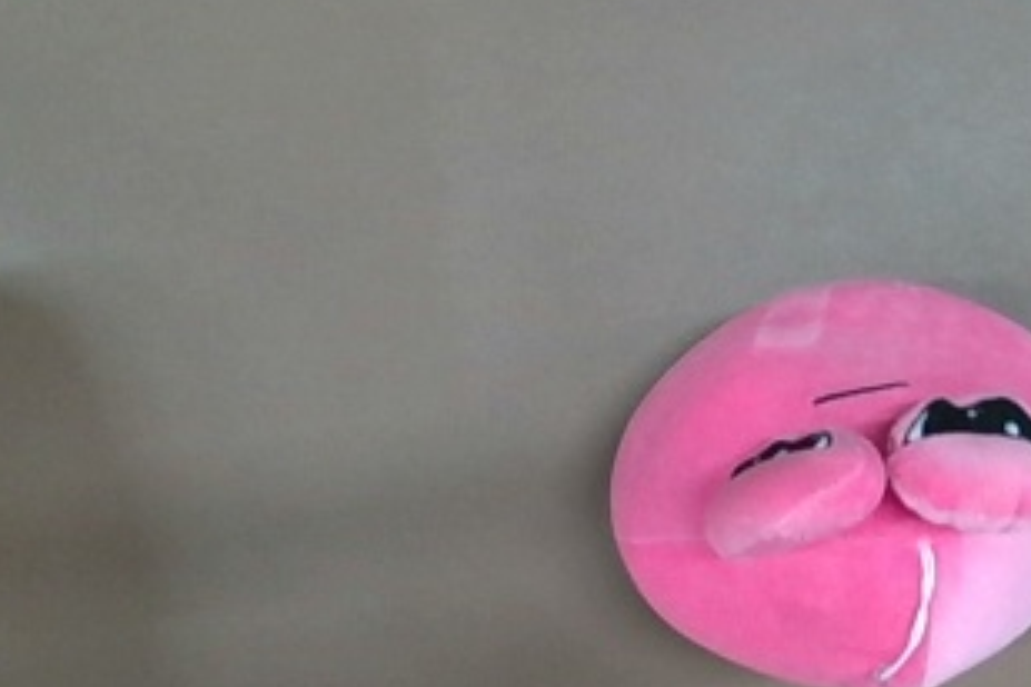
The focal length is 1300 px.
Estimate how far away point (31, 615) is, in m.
0.591
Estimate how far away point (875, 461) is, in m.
0.406
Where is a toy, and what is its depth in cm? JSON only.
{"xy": [855, 488], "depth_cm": 39.9}
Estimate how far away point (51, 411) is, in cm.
57.7
